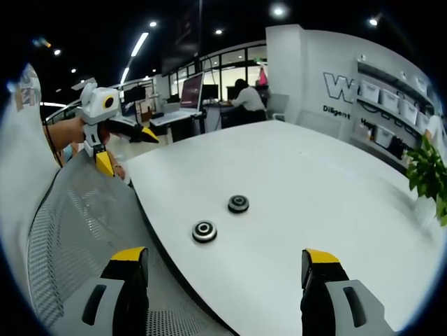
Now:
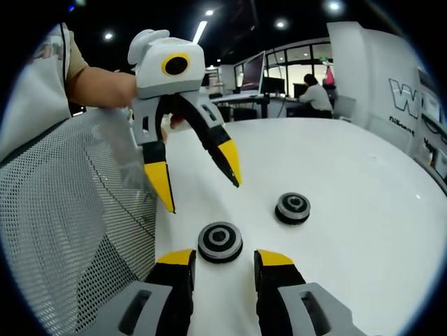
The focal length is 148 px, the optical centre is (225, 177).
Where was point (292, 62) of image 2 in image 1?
[226, 65]
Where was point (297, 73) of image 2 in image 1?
[230, 76]
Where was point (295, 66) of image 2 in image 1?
[228, 70]
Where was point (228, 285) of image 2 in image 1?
[217, 253]
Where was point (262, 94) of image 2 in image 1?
[200, 112]
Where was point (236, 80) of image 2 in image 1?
[170, 88]
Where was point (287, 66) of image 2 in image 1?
[221, 70]
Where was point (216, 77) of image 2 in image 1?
[151, 88]
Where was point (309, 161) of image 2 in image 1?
[244, 169]
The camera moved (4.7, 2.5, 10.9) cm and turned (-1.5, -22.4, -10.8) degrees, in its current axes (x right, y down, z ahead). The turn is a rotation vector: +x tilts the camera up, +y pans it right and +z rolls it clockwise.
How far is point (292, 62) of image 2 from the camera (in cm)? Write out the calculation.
Same point in image 1: (226, 65)
Lens distortion: too large to triangulate
Depth ≈ 242.6 cm
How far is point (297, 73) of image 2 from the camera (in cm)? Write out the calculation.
Same point in image 1: (230, 76)
Lens distortion: too large to triangulate
Depth ≈ 247.0 cm
